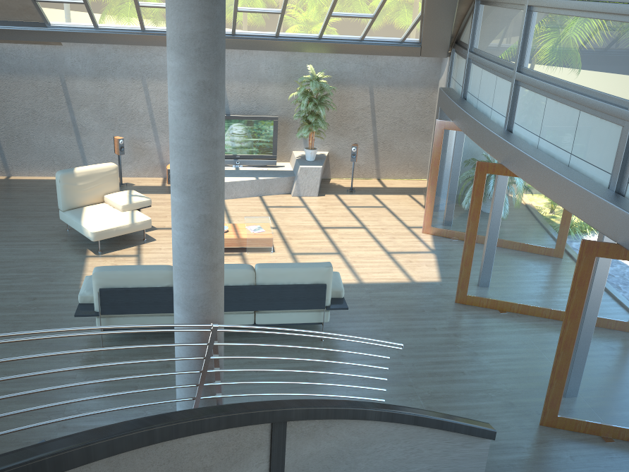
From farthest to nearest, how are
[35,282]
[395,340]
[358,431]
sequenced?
[35,282], [395,340], [358,431]

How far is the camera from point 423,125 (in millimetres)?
13305

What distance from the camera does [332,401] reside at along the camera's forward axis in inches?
147

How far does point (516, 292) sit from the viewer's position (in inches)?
323

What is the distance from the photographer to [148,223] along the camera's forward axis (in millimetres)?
9647

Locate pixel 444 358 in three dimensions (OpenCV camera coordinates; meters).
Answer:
(1.49, 1.40, 7.19)

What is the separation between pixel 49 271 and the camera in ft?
28.4

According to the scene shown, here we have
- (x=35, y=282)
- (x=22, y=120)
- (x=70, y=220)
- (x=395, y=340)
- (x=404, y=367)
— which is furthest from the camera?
(x=22, y=120)

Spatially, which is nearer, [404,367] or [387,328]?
[404,367]

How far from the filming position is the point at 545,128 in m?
7.12

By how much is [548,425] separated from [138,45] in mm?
8951

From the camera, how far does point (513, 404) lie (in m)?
6.47

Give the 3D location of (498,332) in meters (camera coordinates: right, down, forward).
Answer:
(2.28, 1.20, 7.80)

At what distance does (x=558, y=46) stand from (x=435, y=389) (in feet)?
13.0

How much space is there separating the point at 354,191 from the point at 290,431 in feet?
31.1

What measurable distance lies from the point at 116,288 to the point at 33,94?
22.5 feet

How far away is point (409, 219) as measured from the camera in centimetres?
1137

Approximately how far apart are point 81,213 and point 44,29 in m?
3.32

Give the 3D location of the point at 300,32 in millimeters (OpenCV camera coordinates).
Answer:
(-241, -3559, 10892)

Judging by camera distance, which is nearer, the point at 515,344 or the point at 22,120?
the point at 515,344

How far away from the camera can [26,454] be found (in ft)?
6.65

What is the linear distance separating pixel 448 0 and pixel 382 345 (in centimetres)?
629

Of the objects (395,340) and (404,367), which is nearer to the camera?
(404,367)
